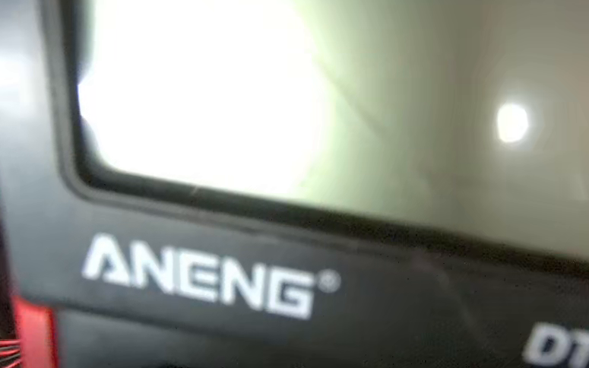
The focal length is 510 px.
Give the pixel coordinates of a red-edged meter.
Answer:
(394, 338)

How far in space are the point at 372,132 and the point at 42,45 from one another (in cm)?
3.1

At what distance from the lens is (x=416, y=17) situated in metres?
0.04

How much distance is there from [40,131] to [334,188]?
0.094ft

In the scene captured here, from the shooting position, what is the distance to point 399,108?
0.05 meters

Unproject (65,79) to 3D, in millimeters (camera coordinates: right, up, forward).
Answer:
(-21, 9, 50)

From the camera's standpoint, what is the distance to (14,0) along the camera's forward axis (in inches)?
1.91

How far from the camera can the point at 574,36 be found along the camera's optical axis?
44 mm

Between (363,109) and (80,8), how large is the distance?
1.05 inches

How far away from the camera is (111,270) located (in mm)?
54

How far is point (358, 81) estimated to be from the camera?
0.05m

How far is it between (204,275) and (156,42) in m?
0.02

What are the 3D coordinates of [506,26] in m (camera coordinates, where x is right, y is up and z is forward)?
(0.019, 0.013, 0.045)

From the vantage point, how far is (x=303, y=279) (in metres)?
0.05

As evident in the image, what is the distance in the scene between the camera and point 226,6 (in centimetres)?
4.7
